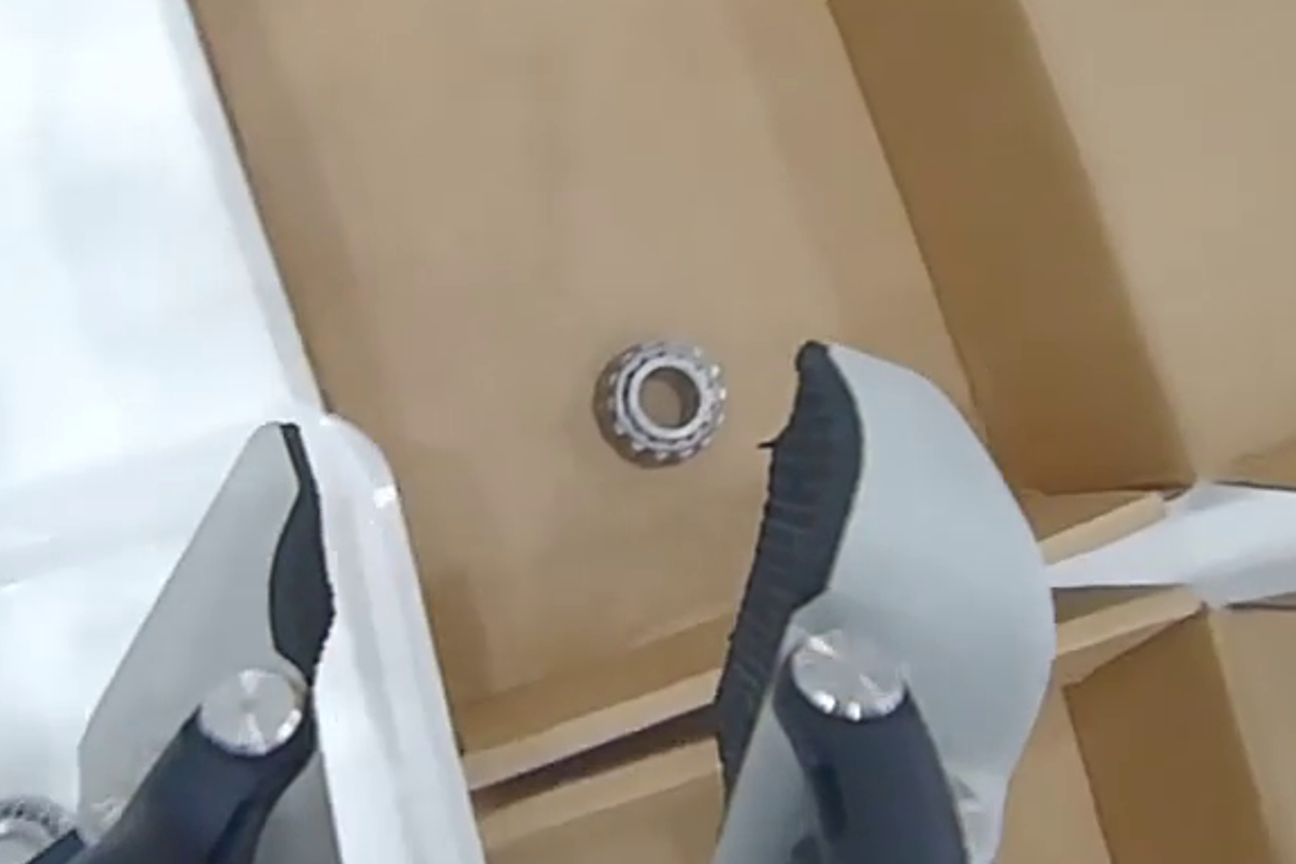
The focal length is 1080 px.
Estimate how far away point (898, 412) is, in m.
0.105
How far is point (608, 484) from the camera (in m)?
0.327
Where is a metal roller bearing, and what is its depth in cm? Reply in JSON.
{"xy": [658, 401], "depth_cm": 32.7}
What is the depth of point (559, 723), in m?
0.259
